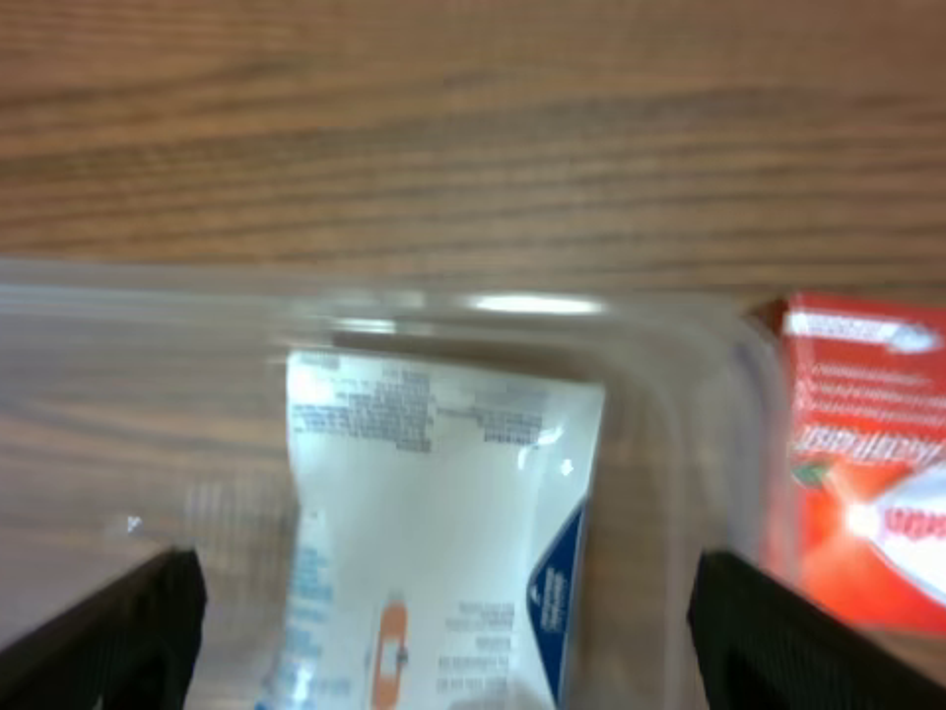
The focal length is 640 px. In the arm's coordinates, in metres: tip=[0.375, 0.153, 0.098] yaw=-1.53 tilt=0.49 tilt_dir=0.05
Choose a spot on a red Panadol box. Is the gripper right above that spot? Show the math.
Red Panadol box: pixel (909, 525)
Spot straight below the gripper: (440, 513)
Error right in the image ≈ 0.123 m
Error up in the image ≈ -0.005 m
Image right, in the arm's axes = (cos(yaw), sin(yaw)) = (cos(-1.53), sin(-1.53)) = (0.041, -0.999)
Image up, in the arm's axes = (-sin(yaw), cos(yaw)) = (0.999, 0.041)
Move = error right * image right + error up * image up = 0.123 * (0.041, -0.999) + (-0.005) * (0.999, 0.041) = (0.000, -0.123) m
Goal = tip + move = (0.375, 0.153) + (0.000, -0.123) = (0.375, 0.030) m
Length of the move = sqrt(0.000^2 + (-0.123)^2) = 0.123 m
Lined up (within 0.02 m)? 0.123 >= 0.02, so no
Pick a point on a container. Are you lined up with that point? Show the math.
Container: pixel (52, 395)
Spot straight below the gripper: (440, 513)
Error right in the image ≈ -0.126 m
Error up in the image ≈ 0.028 m
Image right, in the arm's axes = (cos(yaw), sin(yaw)) = (cos(-1.53), sin(-1.53)) = (0.041, -0.999)
Image up, in the arm's axes = (-sin(yaw), cos(yaw)) = (0.999, 0.041)
Move = error right * image right + error up * image up = -0.126 * (0.041, -0.999) + 0.028 * (0.999, 0.041) = (0.023, 0.127) m
Goal = tip + move = (0.375, 0.153) + (0.023, 0.127) = (0.398, 0.280) m
Length of the move = sqrt(0.023^2 + 0.127^2) = 0.129 m
Lined up (within 0.02 m)? 0.129 >= 0.02, so no
